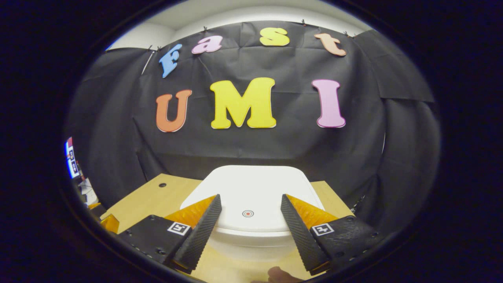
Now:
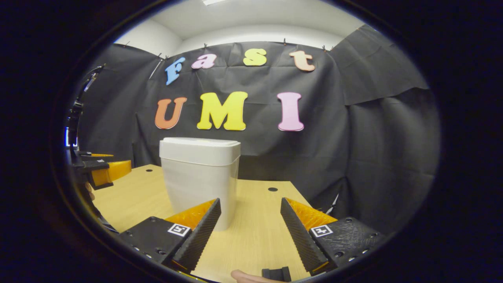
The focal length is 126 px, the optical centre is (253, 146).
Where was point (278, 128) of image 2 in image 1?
[317, 124]
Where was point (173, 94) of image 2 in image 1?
[173, 87]
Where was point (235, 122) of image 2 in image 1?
[263, 117]
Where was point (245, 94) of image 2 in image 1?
[271, 80]
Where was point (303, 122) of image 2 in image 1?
[344, 117]
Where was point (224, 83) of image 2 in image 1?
[239, 67]
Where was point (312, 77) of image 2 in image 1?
[346, 63]
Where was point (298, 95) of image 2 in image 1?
[336, 83]
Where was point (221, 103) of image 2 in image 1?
[241, 94]
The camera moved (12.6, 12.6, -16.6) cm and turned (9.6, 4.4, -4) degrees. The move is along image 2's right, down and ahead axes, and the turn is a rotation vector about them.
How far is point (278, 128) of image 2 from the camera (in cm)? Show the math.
In image 1: (317, 124)
Lens distortion: too large to triangulate
Depth by eye ~ 77.6 cm
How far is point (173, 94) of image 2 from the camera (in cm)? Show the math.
In image 1: (173, 87)
Lens distortion: too large to triangulate
Depth by eye ~ 82.5 cm
